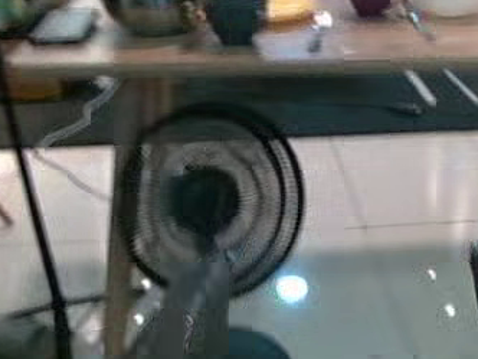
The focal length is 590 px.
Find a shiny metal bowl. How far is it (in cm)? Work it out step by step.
Pixel: (151, 2)
Opposite edges: (102, 2), (195, 2)
Apparent span = 195 - 102 = 93 px
Real span ≈ 13.4 cm
Depth = focal length * real span / apparent span = 590 * 13.4 / 93 = 85.0 cm
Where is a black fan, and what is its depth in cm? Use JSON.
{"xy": [213, 189], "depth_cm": 92.9}
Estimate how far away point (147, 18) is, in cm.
82.6
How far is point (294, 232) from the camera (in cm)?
95.5
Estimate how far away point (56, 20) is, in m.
0.857
